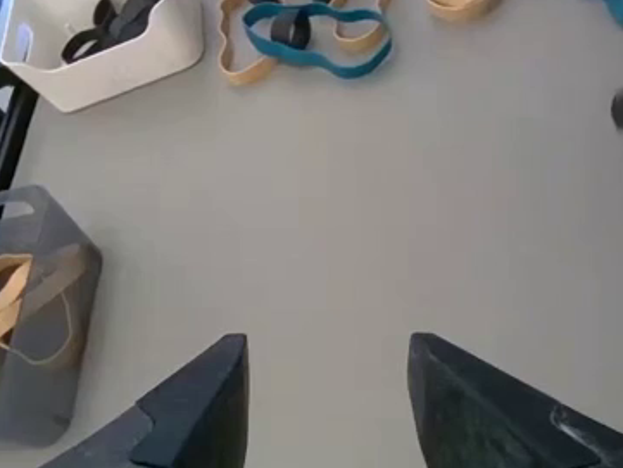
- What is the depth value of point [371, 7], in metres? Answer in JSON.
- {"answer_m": 0.537}
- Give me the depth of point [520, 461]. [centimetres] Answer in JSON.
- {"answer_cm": 6.6}
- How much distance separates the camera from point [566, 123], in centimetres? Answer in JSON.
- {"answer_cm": 41.7}
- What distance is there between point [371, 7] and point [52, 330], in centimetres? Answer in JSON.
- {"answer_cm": 40.1}
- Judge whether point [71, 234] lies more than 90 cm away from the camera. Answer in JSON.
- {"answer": false}
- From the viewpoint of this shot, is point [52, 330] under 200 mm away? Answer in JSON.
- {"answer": false}
